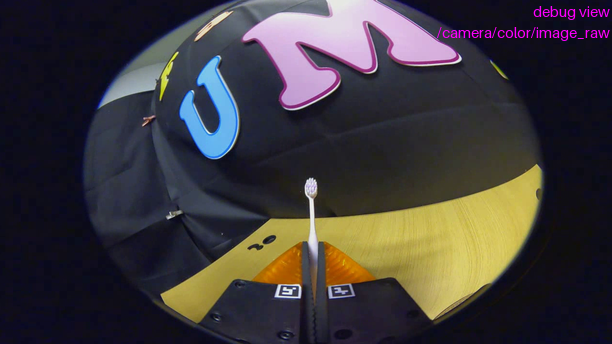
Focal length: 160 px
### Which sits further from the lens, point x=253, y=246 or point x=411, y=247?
The more distant is point x=253, y=246.

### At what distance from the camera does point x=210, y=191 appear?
About 654 mm.

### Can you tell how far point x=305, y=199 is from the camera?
Point x=305, y=199 sits about 442 mm away.

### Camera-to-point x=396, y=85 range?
Depth: 180 mm.

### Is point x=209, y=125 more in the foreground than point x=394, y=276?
No

